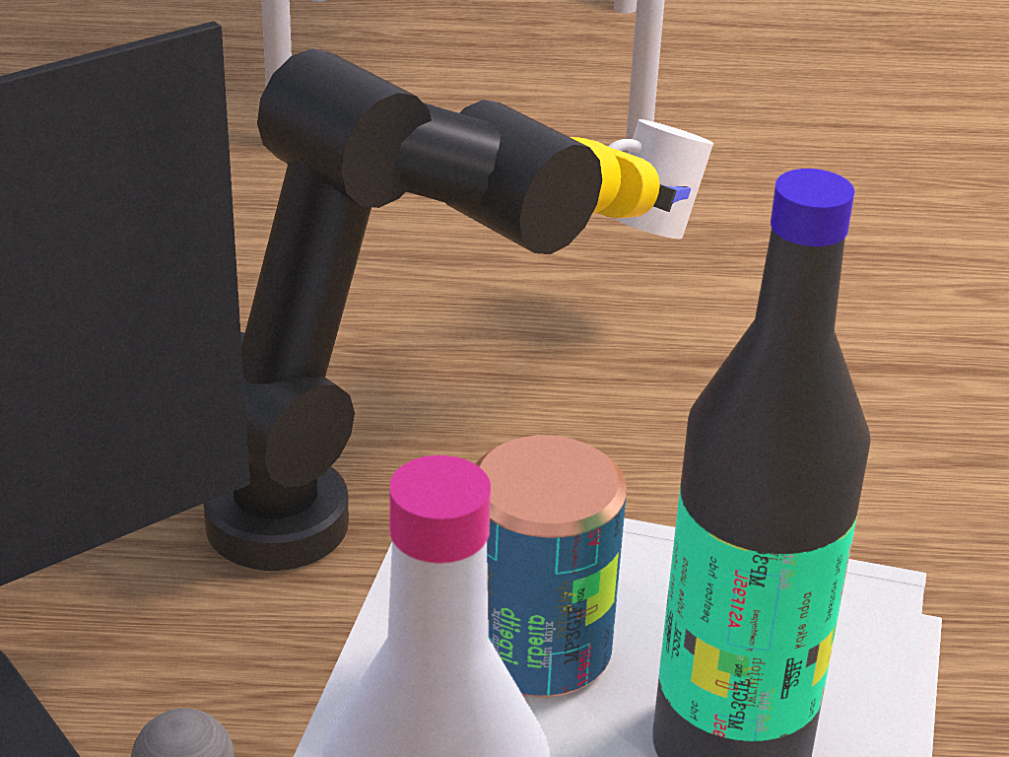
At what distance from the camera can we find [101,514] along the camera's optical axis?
1.194 meters

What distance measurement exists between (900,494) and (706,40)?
2.827 feet

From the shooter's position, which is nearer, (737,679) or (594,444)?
(737,679)

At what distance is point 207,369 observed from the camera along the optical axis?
3.897 ft

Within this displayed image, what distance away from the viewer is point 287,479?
133.5cm

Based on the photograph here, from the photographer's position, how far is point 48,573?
4.504ft

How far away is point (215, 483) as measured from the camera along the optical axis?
1.243m

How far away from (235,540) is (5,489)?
0.865 feet

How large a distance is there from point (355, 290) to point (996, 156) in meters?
0.738

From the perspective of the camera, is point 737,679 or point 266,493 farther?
point 266,493

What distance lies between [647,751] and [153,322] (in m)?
0.456

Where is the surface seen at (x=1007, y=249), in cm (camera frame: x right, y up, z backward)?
(50.0, 12.8, -180.6)

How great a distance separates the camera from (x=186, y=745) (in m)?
1.152

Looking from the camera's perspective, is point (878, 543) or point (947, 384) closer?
point (878, 543)

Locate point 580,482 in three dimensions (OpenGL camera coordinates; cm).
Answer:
(3.6, -4.8, -84.7)

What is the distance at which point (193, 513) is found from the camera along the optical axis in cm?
143.6

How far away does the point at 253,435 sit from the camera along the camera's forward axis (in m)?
1.311
